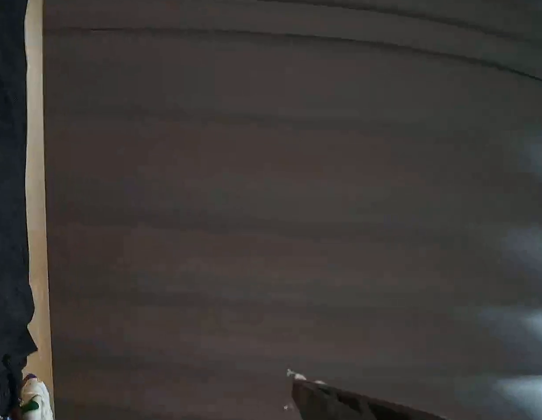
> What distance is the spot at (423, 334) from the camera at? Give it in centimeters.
126.8cm.
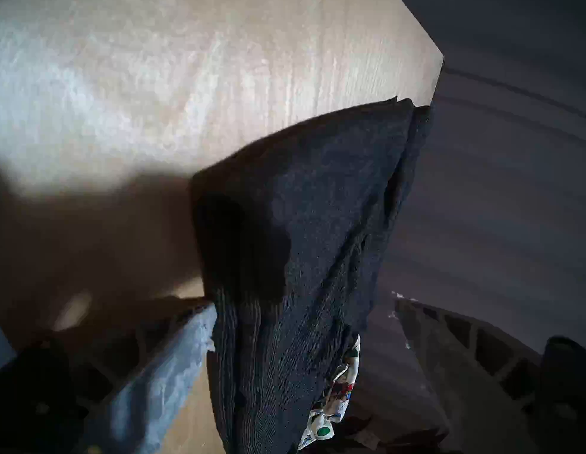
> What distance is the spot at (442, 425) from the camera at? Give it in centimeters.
145.1cm.
